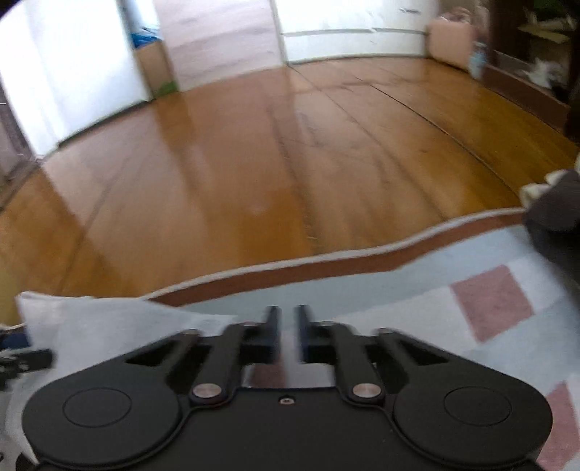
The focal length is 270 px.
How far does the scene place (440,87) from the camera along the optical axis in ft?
1.71

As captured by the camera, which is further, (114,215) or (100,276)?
(114,215)

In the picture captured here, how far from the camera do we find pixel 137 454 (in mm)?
34

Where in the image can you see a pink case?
(450,39)

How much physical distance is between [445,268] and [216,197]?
0.839ft

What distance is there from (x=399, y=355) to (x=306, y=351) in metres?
0.03

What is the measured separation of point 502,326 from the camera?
0.14m

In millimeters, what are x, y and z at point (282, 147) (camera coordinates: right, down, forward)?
(-3, -151, 371)

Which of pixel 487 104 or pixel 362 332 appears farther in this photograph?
pixel 487 104

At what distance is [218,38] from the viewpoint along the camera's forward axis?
77.4 centimetres

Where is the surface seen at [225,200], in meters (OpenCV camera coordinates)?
(-0.068, -0.060, 0.307)

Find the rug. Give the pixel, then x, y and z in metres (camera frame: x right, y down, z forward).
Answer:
(471, 290), at (0.138, 0.027, 0.166)

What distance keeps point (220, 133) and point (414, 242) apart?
40.4 cm

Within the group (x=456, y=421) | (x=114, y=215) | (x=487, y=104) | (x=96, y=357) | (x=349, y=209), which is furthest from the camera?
(x=487, y=104)

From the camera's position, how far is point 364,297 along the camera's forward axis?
0.600 feet

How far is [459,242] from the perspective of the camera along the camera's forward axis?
0.633ft

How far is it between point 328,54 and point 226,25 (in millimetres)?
416

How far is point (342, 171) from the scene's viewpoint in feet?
1.00

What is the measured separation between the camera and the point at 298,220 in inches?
10.24
